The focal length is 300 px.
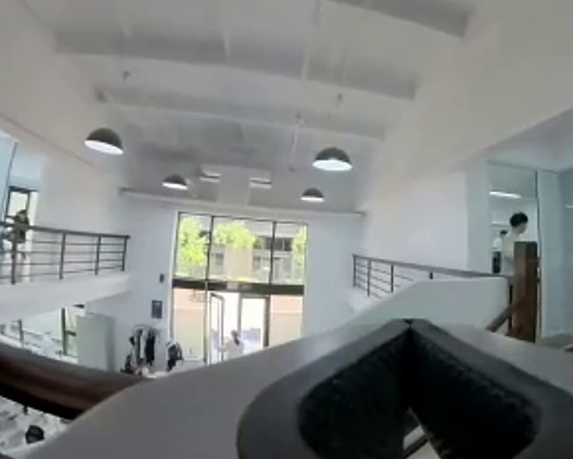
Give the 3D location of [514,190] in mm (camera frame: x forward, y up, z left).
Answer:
(3113, 437, -2948)

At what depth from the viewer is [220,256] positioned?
25.637ft

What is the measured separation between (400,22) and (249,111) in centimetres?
317.6

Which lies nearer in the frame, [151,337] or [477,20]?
[477,20]

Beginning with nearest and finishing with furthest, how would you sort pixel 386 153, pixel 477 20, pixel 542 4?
pixel 542 4 → pixel 477 20 → pixel 386 153

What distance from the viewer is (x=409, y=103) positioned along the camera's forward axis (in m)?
4.115

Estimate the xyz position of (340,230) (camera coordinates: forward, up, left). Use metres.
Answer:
(7.441, -0.040, -1.316)

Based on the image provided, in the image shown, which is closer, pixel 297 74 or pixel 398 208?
pixel 297 74

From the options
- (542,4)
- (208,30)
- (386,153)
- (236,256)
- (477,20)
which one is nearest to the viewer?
(542,4)

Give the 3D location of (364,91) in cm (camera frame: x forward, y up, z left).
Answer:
(395.6, 199.9, -103.7)

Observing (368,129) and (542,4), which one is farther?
(368,129)

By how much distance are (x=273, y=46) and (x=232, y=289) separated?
227.76 inches

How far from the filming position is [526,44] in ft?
5.162

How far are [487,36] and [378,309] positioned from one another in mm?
2833

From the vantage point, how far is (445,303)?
189.5 cm

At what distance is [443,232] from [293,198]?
13.875 ft

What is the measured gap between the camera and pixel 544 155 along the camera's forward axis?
250.4 centimetres

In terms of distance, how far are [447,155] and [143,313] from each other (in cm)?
816.8

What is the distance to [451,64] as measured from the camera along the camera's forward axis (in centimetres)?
283.7

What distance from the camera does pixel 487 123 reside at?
7.275 feet

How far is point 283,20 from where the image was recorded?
10.264 feet

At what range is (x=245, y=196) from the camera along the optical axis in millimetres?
6874

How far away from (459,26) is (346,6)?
1.326 meters
